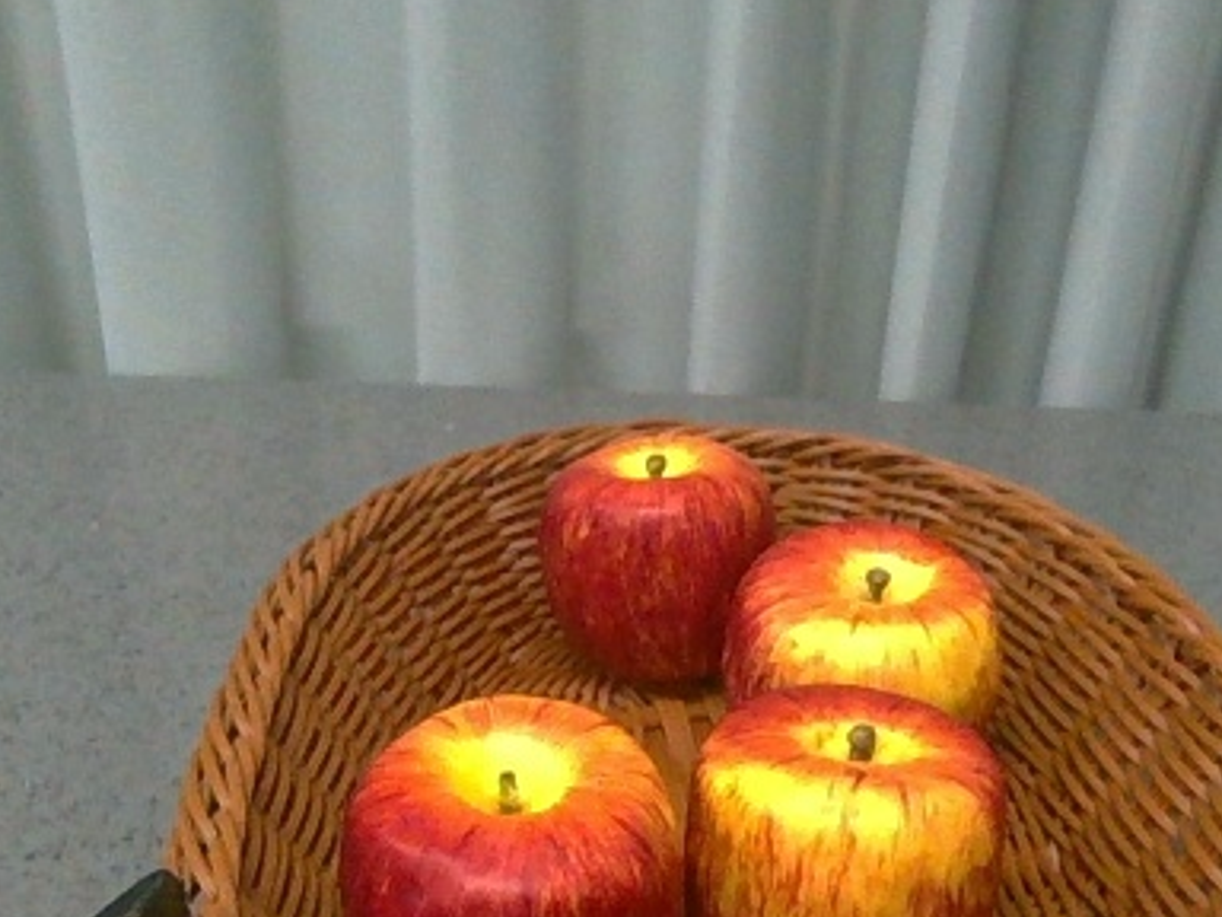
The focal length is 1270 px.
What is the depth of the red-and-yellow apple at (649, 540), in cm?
37.4
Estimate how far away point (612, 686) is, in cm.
38.1
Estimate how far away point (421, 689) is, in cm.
36.4
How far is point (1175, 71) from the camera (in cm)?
57.1
